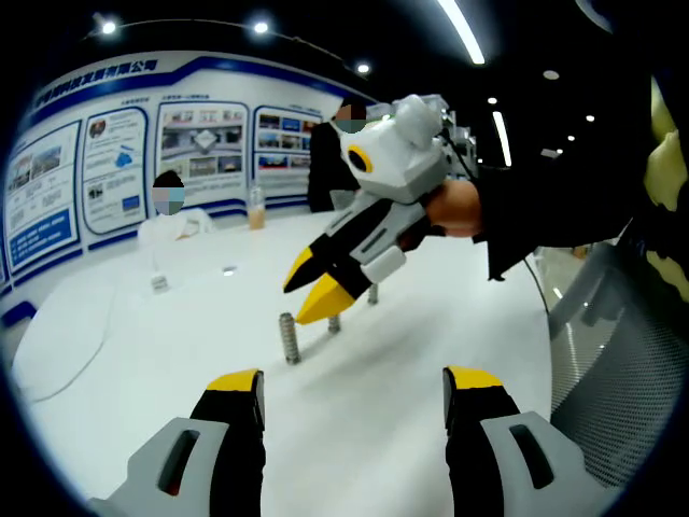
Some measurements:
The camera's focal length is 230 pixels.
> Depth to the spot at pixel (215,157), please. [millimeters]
About 1710 mm.
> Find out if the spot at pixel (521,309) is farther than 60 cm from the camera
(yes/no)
No.
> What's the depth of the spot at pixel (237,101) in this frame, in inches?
About 64.6 in.
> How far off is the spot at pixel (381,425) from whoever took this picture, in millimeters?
About 149 mm.
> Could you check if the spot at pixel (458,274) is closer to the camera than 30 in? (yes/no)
Yes.
